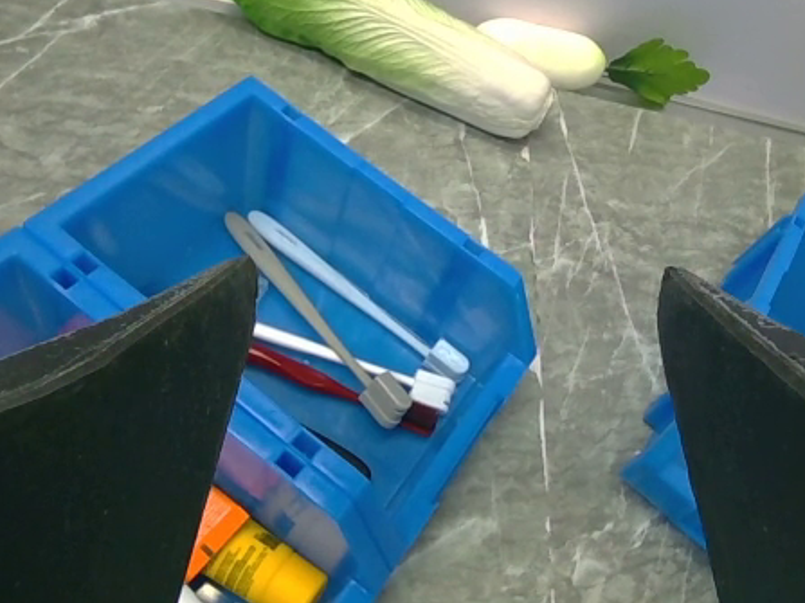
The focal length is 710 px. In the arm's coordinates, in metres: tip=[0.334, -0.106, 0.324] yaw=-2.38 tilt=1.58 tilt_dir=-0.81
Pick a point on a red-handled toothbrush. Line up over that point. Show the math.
Red-handled toothbrush: pixel (316, 373)
Going straight down, the gripper lands at: (293, 568)
Offset right in the image ~ -0.005 m (measured in the arm's xy plane; from this camera angle, the point appears right of the landing spot)
Offset up in the image ~ 0.112 m
Image right, in the arm's axes = (cos(yaw), sin(yaw)) = (cos(-2.38), sin(-2.38)) = (-0.724, -0.690)
Image up, in the arm's axes = (-sin(yaw), cos(yaw)) = (0.690, -0.724)
Move = offset right * image right + offset up * image up = -0.005 * (-0.724, -0.690) + 0.112 * (0.690, -0.724) = (0.081, -0.078) m
Goal = tip + move = (0.334, -0.106) + (0.081, -0.078) = (0.415, -0.184) m
Distance to move = sqrt(0.081**2 + (-0.078)**2) = 0.112 m
Lined up before moving (within 0.02 m)? 0.112 >= 0.02, so no
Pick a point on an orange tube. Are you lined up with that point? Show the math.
Orange tube: pixel (263, 571)
Going straight down, the gripper lands at: (293, 568)
Offset right in the image ~ -0.015 m
Offset up in the image ~ -0.002 m
Image right, in the arm's axes = (cos(yaw), sin(yaw)) = (cos(-2.38), sin(-2.38)) = (-0.724, -0.690)
Image up, in the arm's axes = (-sin(yaw), cos(yaw)) = (0.690, -0.724)
Move = offset right * image right + offset up * image up = -0.015 * (-0.724, -0.690) + (-0.002) * (0.690, -0.724) = (0.009, 0.012) m
Goal = tip + move = (0.334, -0.106) + (0.009, 0.012) = (0.343, -0.094) m
Distance to move = sqrt(0.009**2 + 0.012**2) = 0.015 m
Lined up (within 0.02 m)? 0.015 < 0.02, so yes
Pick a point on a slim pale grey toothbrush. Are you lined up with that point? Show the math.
Slim pale grey toothbrush: pixel (310, 312)
Going straight down, the gripper lands at: (293, 568)
Offset right in the image ~ -0.016 m (measured in the arm's xy plane; from this camera angle, the point appears right of the landing spot)
Offset up in the image ~ 0.150 m
Image right, in the arm's axes = (cos(yaw), sin(yaw)) = (cos(-2.38), sin(-2.38)) = (-0.724, -0.690)
Image up, in the arm's axes = (-sin(yaw), cos(yaw)) = (0.690, -0.724)
Move = offset right * image right + offset up * image up = -0.016 * (-0.724, -0.690) + 0.150 * (0.690, -0.724) = (0.115, -0.098) m
Goal = tip + move = (0.334, -0.106) + (0.115, -0.098) = (0.449, -0.204) m
Distance to move = sqrt(0.115**2 + (-0.098)**2) = 0.151 m
Lined up (within 0.02 m)? 0.151 >= 0.02, so no
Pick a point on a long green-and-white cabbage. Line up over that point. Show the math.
Long green-and-white cabbage: pixel (370, 31)
Going straight down, the gripper lands at: (293, 568)
Offset right in the image ~ -0.015 m (measured in the arm's xy plane; from this camera angle, the point appears right of the landing spot)
Offset up in the image ~ 0.379 m
Image right, in the arm's axes = (cos(yaw), sin(yaw)) = (cos(-2.38), sin(-2.38)) = (-0.724, -0.690)
Image up, in the arm's axes = (-sin(yaw), cos(yaw)) = (0.690, -0.724)
Move = offset right * image right + offset up * image up = -0.015 * (-0.724, -0.690) + 0.379 * (0.690, -0.724) = (0.272, -0.264) m
Goal = tip + move = (0.334, -0.106) + (0.272, -0.264) = (0.606, -0.370) m
Distance to move = sqrt(0.272**2 + (-0.264)**2) = 0.379 m
Lined up before moving (within 0.02 m)? 0.379 >= 0.02, so no
